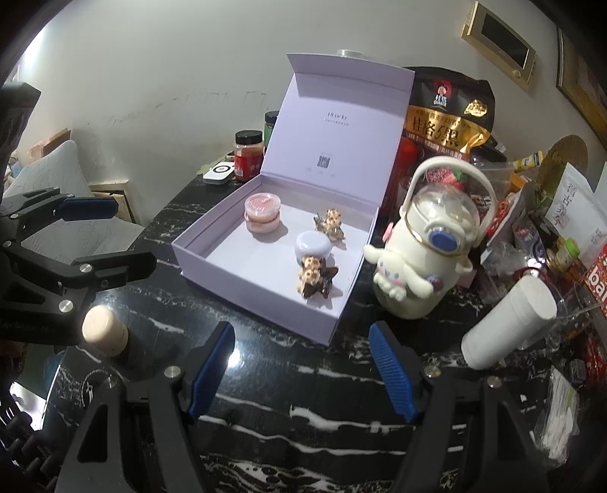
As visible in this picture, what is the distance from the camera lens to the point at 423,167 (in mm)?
184

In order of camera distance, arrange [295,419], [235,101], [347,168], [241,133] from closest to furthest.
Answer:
[295,419] → [347,168] → [241,133] → [235,101]

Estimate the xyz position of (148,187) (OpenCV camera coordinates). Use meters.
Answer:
(-0.578, -0.282, 0.708)

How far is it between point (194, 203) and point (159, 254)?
14.9 cm

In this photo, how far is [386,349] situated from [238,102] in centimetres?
63.0

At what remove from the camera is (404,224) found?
22.6 cm

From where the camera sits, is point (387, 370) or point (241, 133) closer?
point (387, 370)

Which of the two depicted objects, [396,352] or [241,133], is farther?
[241,133]

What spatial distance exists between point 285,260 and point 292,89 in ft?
1.070

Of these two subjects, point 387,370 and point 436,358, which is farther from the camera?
point 436,358

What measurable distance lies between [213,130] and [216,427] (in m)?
0.667

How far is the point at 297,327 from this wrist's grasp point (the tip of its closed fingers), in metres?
0.126

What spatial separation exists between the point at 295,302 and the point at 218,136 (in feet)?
1.850

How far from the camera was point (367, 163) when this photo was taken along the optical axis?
1.124 feet

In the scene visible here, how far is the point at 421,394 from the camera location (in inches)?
2.60

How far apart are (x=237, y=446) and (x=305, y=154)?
42.3 cm

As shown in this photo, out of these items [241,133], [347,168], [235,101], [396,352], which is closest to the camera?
[396,352]

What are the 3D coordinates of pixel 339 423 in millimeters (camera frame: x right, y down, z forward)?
(38, 161, 191)

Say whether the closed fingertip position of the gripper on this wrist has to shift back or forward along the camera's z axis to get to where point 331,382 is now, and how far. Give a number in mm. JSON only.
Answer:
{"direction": "forward", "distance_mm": 94}

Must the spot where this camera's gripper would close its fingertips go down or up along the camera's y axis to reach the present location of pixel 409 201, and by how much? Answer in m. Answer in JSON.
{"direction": "up", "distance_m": 0.099}

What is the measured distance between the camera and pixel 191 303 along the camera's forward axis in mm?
275

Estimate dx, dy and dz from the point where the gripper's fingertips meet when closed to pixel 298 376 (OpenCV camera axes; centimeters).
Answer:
(-0.4, 8.4, 9.6)

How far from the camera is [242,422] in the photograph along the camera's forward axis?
185mm

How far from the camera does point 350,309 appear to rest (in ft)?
0.950

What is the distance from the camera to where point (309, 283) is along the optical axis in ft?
0.869

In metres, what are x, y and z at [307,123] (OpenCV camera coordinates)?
(0.010, -0.245, 0.359)

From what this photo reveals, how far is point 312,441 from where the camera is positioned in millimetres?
176
